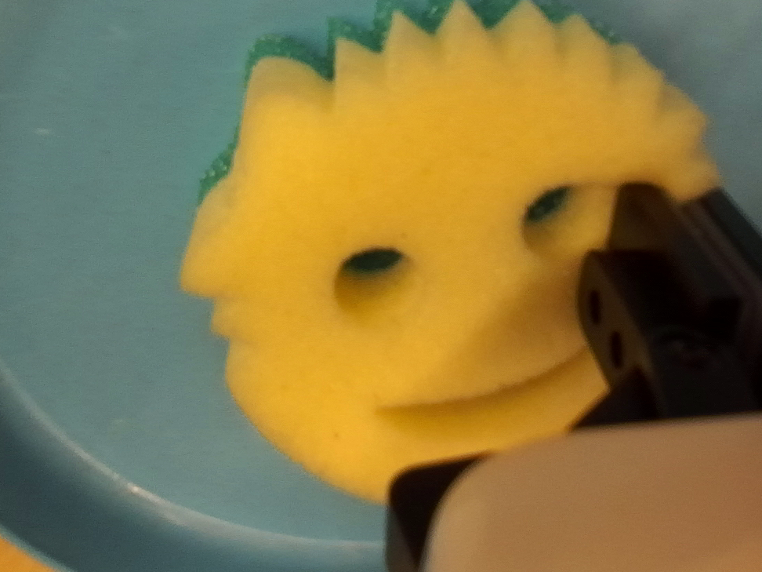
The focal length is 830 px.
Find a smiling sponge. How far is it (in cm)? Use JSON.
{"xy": [424, 169], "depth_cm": 14.3}
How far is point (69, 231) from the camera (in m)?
0.181
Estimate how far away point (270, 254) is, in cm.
14.9
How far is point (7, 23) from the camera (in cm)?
15.8
